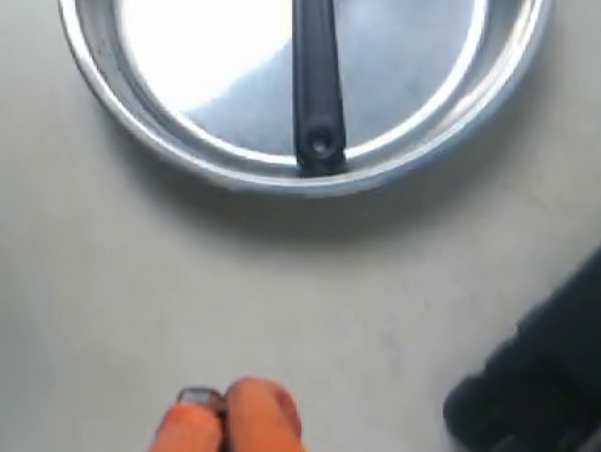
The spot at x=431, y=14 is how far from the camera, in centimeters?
39.7 cm
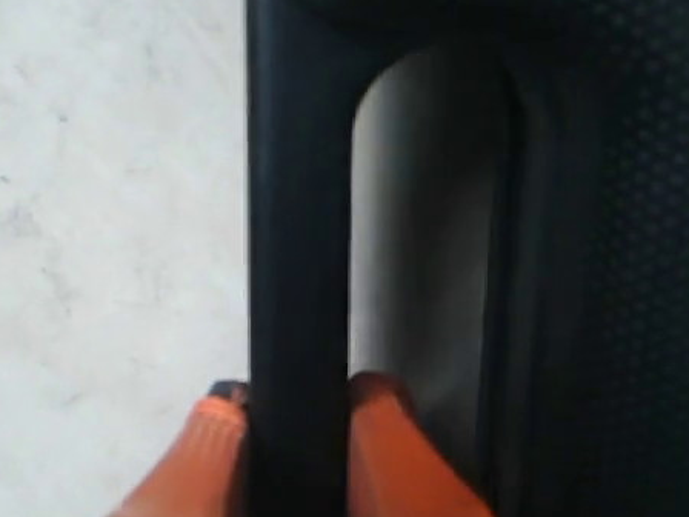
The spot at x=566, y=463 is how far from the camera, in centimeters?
10.8 cm
